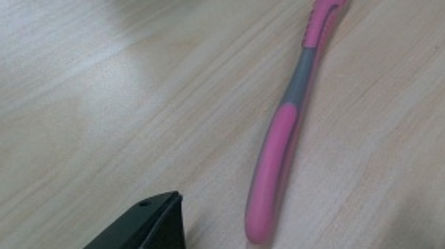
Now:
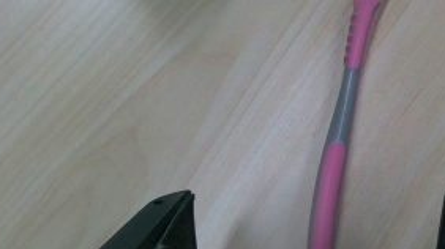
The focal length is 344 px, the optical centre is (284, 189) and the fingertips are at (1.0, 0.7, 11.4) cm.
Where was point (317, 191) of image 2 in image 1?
[264, 148]
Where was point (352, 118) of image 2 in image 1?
[307, 88]
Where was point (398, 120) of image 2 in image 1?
[356, 101]
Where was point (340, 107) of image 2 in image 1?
[295, 75]
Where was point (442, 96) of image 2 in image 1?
[400, 84]
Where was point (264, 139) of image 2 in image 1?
[214, 111]
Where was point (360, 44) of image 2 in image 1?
[317, 30]
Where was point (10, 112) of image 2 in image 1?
out of view
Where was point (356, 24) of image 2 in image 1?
[314, 15]
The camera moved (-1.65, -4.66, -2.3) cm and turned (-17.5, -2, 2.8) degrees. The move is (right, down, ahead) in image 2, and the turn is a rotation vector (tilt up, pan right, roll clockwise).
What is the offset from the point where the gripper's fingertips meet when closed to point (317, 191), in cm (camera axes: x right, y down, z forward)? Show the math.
Same point in image 1: (264, 148)
Lens distortion: small
Corrected for the turn = (264, 148) rotated by (17.5, 2, -2.8) degrees = (270, 35)
Disparity in y = 35 - 191 = -156 px
Pixels from centre = 35 - 189 = -154 px
Depth = (focal length * move down - pixels from centre * move ahead) / disparity = (344 * (-4.66) - (-154) * (-2.3)) / (-156) = (-1603.04 - 354.2) / (-156) = -1957.24 / (-156) = 12.5 cm
Right of the camera = (x - centre x) * depth / focal length = (317 - 284) * 12.5 / 344 = 1.2 cm
Down from the camera = (y - centre y) * depth / focal length = (191 - 189) * 12.5 / 344 = 0.1 cm
Offset = (right, down, depth) - fingertips = (1.2, 0.1, 12.5) - (1.0, 0.7, 11.4) = (0.2, -0.6, 1.1) cm
Would the fingertips close on that exact spot? maybe
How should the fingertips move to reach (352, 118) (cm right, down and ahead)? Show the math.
Same point in image 1: (307, 88)
Lens distortion: small
Corrected for the turn = (307, 88) rotated by (17.5, 2, -2.8) degrees = (315, -44)
Disparity in y = -44 - 118 = -162 px
Pixels from centre = -44 - 189 = -233 px
Depth = (focal length * move down - pixels from centre * move ahead) / disparity = (344 * (-4.66) - (-233) * (-2.3)) / (-162) = (-1603.04 - 535.9) / (-162) = -2138.94 / (-162) = 13.2 cm
Right of the camera = (x - centre x) * depth / focal length = (352 - 284) * 13.2 / 344 = 2.6 cm
Down from the camera = (y - centre y) * depth / focal length = (118 - 189) * 13.2 / 344 = -2.7 cm
Offset = (right, down, depth) - fingertips = (2.6, -2.7, 13.2) - (1.0, 0.7, 11.4) = (1.6, -3.4, 1.8) cm
Would the fingertips close on that exact spot? no
